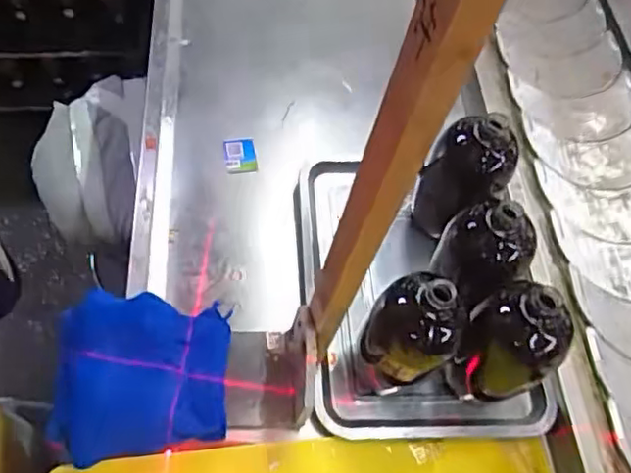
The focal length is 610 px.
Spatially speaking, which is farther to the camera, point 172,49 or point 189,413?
point 172,49

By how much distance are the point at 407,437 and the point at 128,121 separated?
78.0 cm

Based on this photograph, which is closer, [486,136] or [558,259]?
[486,136]

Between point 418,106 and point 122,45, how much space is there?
1.221 m

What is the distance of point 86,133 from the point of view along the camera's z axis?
1.098 meters

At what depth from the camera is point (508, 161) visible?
652mm

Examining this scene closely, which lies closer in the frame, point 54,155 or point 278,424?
point 278,424

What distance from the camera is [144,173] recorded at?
30.72 inches

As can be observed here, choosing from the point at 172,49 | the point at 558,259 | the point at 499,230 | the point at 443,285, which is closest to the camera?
the point at 443,285

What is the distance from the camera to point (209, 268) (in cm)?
72.9

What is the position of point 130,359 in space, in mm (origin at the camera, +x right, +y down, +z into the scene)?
(-193, 128, 630)

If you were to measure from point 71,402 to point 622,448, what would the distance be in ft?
1.857

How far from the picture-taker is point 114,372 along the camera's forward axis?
2.049 ft

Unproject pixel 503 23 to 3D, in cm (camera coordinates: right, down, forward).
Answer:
(28.0, -32.3, 93.9)

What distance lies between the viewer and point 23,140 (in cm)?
156.5

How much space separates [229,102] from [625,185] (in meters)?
0.527

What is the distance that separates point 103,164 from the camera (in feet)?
3.636

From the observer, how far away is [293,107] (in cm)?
86.2

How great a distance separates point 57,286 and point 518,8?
1.126 m

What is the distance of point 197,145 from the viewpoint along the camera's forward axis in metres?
0.804

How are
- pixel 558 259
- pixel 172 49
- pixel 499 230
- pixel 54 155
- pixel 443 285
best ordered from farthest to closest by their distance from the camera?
pixel 54 155 > pixel 172 49 > pixel 558 259 > pixel 499 230 > pixel 443 285

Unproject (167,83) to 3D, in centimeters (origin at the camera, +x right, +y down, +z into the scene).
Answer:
(-20.8, -21.4, 83.1)

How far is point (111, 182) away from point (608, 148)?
0.811 m
